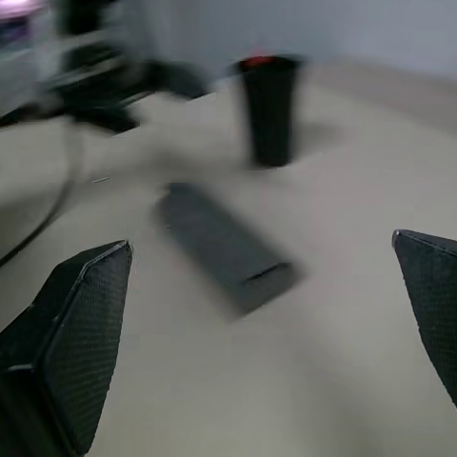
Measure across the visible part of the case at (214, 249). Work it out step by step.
True span ≈ 5.6 cm
Endpoints: (198, 264), (243, 223)
Span in pixels = √((243 − 198)² + (264 − 223)²) = 61 px
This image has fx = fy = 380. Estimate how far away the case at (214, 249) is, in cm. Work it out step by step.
Depth = focal length × true span ÷ span in pixels = 380 × 5.6 ÷ 61 = 34.9 cm
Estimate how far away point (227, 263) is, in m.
0.301
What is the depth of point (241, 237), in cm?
32.7
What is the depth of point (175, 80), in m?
0.338
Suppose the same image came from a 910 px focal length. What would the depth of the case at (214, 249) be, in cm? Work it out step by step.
Depth = focal length × true span ÷ span in pixels = 910 × 5.6 ÷ 61 = 83.5 cm
